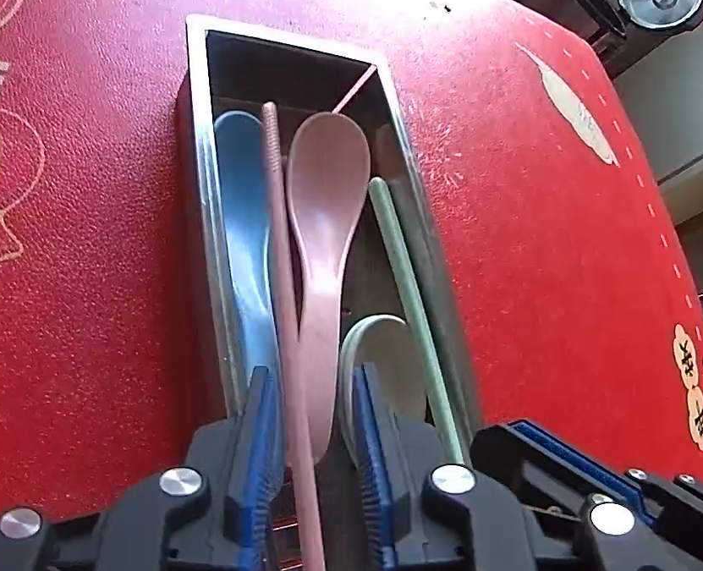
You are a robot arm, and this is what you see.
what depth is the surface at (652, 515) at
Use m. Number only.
0.123
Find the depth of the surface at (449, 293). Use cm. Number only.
20.2
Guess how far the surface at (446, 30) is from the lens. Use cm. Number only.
36.0
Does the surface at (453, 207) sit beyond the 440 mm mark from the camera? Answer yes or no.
no
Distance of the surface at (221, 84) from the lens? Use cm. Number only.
21.1
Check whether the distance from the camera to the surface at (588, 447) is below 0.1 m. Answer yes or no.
no
